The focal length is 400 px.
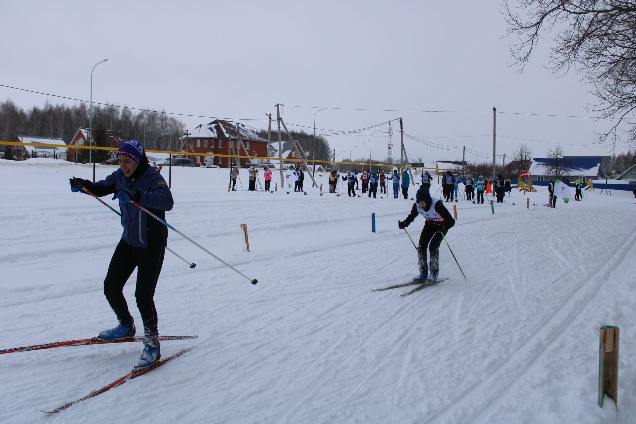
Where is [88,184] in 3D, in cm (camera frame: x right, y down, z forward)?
(-207, -25, 359)

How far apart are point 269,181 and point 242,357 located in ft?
61.6

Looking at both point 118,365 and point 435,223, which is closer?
point 118,365

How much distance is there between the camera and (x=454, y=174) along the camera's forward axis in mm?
24859

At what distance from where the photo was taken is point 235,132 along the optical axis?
7681 cm

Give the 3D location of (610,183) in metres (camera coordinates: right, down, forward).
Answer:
(44.05, -4.31, 59.75)

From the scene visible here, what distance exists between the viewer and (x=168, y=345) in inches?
162

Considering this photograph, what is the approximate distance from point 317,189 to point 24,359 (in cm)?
2493

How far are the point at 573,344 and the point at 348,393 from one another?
267cm

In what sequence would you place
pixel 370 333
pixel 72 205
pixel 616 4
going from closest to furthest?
pixel 370 333 → pixel 616 4 → pixel 72 205

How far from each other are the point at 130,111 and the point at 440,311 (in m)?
84.4

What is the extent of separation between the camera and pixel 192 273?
7102 mm

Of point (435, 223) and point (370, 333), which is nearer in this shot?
point (370, 333)

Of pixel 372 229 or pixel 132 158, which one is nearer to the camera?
pixel 132 158

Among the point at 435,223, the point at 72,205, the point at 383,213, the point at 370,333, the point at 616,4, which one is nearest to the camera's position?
the point at 370,333

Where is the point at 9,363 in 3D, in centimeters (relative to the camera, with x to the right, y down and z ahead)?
(-281, 138, 362)

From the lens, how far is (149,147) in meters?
71.3

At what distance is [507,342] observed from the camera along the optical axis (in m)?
4.30

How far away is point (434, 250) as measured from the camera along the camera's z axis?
6.63 metres

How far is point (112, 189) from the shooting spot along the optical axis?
3.60 m

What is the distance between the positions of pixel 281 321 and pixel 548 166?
80.4 metres

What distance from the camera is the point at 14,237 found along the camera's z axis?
337 inches

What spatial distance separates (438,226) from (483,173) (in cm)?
5741
